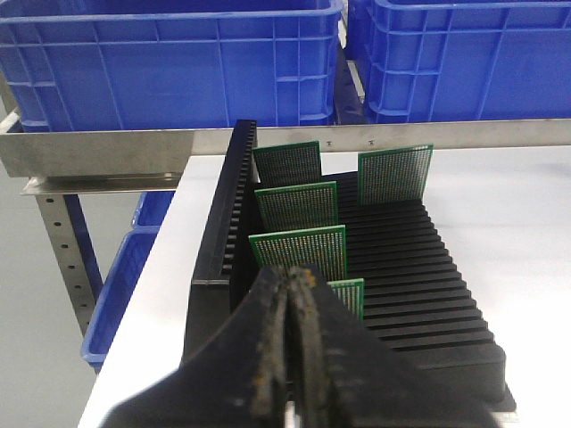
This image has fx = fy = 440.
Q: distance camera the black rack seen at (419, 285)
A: About 31.2 cm.
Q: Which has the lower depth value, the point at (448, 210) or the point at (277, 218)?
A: The point at (277, 218) is nearer.
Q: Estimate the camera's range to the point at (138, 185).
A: Roughly 62.0 cm.
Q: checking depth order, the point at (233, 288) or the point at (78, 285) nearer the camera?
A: That's the point at (233, 288).
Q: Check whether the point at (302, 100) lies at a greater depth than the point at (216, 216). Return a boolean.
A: True
